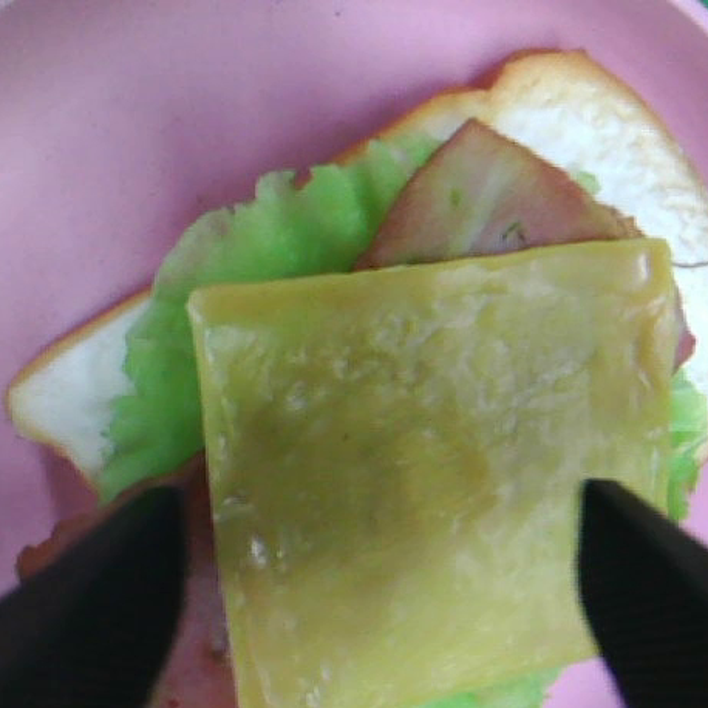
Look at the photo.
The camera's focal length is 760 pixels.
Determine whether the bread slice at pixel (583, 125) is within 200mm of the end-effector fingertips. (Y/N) Y
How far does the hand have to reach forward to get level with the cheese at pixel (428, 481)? Close to 13mm.
